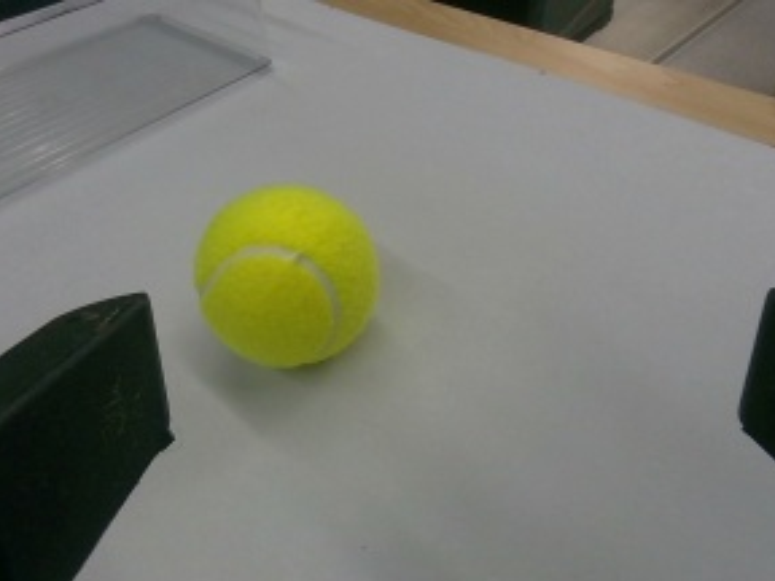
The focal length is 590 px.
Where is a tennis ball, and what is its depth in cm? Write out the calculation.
Position in the image: (286, 267)
Edges: (195, 277), (378, 277)
Span in pixels = 378 - 195 = 183 px
Actual span ~ 6.2 cm
Distance = focal length * actual span / span in pixels = 590 * 6.2 / 183 = 20.0 cm
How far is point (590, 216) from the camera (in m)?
0.283
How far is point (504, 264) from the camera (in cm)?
26.3
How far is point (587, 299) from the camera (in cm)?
24.7
